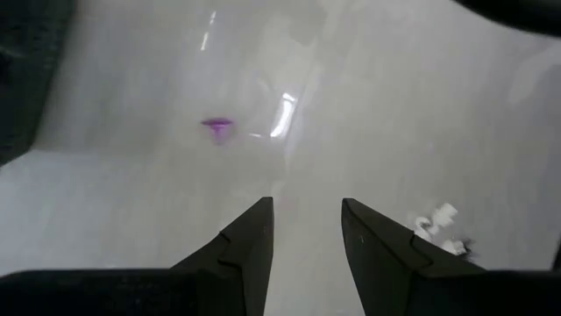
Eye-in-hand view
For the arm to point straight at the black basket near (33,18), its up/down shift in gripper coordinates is 8.1 cm up.
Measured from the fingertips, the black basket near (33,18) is 23.1 cm away.
